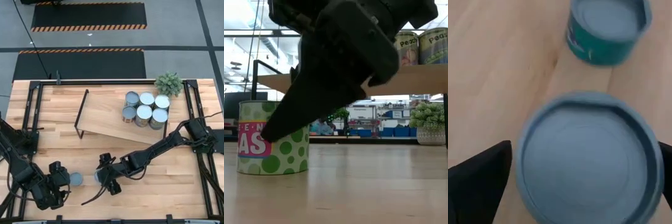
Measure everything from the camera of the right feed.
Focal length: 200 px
left/right shift for the grey-blue lid at x=589, y=157 (mm; use signs: + is right):
1
